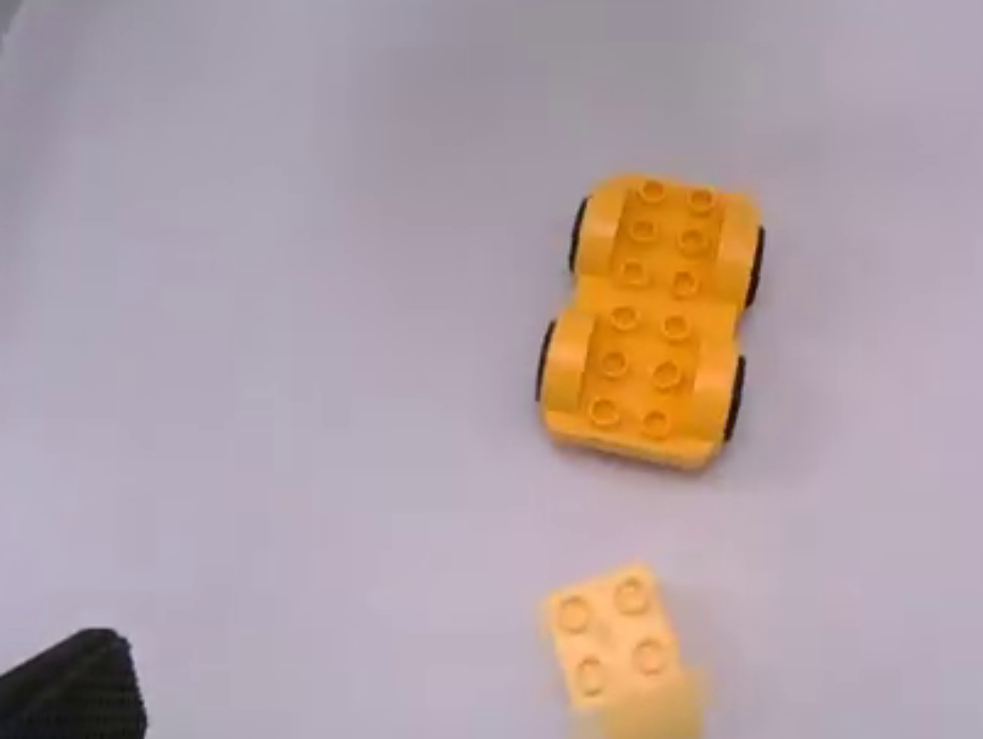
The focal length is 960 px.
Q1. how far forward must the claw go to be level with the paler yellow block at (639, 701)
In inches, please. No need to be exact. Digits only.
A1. 4

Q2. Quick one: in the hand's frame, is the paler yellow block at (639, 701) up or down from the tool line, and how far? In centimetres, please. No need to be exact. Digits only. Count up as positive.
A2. -12

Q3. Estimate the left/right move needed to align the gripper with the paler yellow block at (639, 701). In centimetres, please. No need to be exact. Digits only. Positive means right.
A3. +1

